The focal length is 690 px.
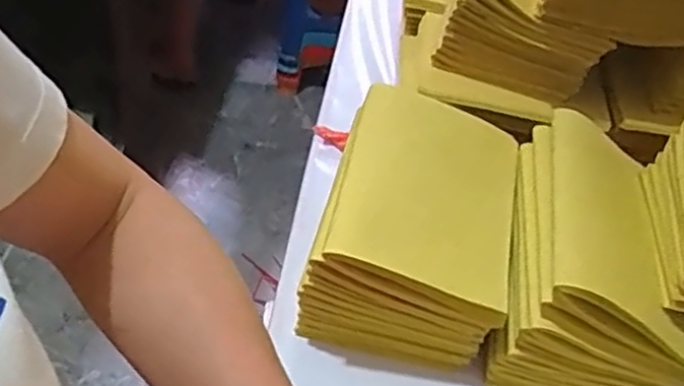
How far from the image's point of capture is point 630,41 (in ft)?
1.718

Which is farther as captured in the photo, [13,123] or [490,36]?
[490,36]

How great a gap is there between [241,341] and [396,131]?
21.5cm

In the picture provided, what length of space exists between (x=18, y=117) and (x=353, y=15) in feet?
1.900

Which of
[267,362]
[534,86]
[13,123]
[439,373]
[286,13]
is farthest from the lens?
[286,13]

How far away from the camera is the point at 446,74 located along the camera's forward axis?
58.9 cm

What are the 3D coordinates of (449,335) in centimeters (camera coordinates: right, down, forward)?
(6.8, 9.0, 43.5)

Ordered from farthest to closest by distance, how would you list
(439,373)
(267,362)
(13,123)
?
(439,373)
(267,362)
(13,123)

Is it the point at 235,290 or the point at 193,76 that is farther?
the point at 193,76

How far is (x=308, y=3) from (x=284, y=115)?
33.4cm

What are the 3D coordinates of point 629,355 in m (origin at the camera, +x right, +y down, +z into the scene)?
(0.170, 0.096, 0.406)

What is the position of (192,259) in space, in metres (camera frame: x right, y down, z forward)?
(-0.074, 0.033, 0.340)

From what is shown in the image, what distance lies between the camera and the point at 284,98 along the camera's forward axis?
6.975 ft

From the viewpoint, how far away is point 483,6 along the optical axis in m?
0.533

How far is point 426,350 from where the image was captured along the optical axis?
17.82 inches

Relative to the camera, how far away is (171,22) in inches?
80.68

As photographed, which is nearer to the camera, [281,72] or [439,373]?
[439,373]

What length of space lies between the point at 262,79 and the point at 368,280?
1.821m

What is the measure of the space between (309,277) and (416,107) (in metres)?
0.158

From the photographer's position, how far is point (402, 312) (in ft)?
1.390

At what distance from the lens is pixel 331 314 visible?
0.446m

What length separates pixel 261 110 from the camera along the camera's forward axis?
6.920 feet

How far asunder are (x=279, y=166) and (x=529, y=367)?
1.513 meters
